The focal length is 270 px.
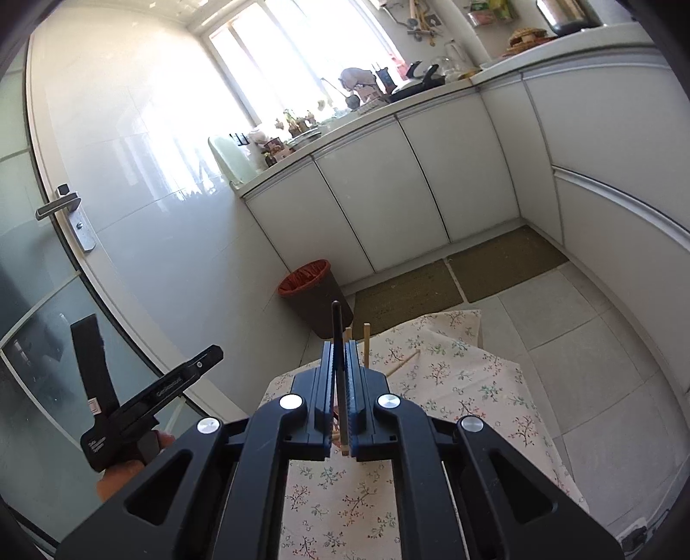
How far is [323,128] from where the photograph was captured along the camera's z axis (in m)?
1.458

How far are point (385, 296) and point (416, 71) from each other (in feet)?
3.849

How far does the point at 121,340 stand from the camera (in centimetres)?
41.0

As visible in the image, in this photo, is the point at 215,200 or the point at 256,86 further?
the point at 256,86

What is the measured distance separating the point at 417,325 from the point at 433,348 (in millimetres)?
80

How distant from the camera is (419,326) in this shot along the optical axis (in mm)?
587

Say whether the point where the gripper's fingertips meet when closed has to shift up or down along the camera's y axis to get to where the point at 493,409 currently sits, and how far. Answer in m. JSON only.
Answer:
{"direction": "down", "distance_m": 0.168}

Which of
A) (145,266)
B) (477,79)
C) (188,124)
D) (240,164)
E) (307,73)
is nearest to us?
(145,266)

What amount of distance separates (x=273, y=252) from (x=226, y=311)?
1.634 feet

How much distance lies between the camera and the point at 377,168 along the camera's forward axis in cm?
105.5

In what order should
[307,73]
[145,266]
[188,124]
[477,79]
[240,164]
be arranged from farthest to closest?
1. [307,73]
2. [240,164]
3. [188,124]
4. [477,79]
5. [145,266]

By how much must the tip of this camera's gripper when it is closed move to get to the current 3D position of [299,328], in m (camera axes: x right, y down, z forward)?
(-0.205, 0.176, 1.146)

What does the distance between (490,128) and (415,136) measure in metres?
0.350

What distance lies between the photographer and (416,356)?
53.4 cm

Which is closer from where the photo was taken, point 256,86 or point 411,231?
point 411,231

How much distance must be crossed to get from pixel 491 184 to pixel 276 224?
1046 mm

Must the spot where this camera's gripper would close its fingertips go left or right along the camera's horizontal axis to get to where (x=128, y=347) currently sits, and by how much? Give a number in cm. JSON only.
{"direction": "left", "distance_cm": 45.5}

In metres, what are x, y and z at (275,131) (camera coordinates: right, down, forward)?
(-0.434, -1.024, 1.522)

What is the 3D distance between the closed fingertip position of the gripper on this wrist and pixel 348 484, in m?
0.383

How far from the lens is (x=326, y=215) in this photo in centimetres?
119.8

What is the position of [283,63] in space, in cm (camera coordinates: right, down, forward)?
(-39.3, -153.6, 132.5)

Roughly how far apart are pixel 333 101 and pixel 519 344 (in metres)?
1.676

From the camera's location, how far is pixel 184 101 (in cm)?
92.9

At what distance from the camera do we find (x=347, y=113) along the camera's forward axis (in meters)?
1.426

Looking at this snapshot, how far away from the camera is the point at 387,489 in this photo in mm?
325

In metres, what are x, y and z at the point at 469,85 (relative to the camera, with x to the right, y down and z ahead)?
(0.539, -0.835, 0.775)

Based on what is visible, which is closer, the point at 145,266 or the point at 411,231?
the point at 145,266
